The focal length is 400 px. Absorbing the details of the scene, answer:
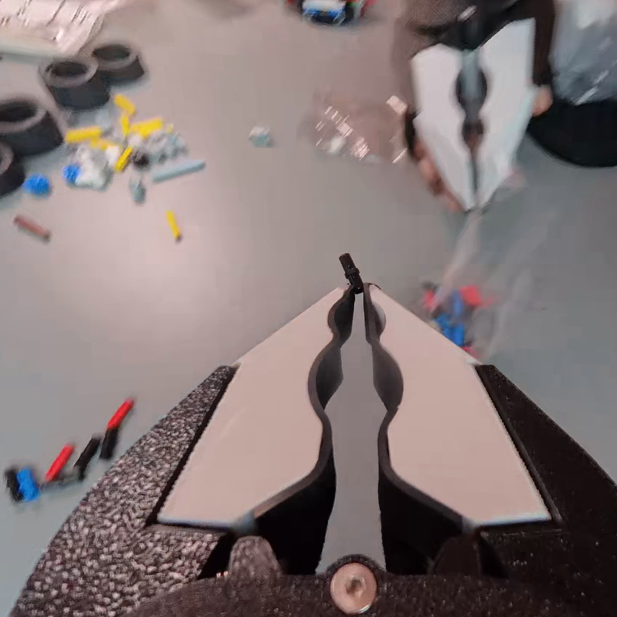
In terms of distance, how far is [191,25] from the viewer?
436 mm

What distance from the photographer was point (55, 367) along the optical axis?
239 millimetres

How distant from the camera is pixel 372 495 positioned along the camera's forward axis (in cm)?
19.2

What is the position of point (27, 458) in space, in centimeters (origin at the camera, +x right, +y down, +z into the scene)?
(-13.3, 7.5, 21.3)

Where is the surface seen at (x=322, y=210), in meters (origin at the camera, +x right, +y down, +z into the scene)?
(0.015, -0.070, 0.299)

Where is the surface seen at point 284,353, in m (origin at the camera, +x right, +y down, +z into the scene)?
(-0.005, 0.012, 0.102)

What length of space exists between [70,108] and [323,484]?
0.388 m

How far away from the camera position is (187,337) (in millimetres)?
246

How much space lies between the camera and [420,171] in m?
0.321

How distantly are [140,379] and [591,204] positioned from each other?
0.349m

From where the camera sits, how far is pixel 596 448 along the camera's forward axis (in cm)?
19.6

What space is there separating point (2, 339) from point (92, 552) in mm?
231

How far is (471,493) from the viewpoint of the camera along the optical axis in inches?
2.45

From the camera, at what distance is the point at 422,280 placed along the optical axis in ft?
0.863

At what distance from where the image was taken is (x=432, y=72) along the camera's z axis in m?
0.224

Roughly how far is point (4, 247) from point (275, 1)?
0.379 m
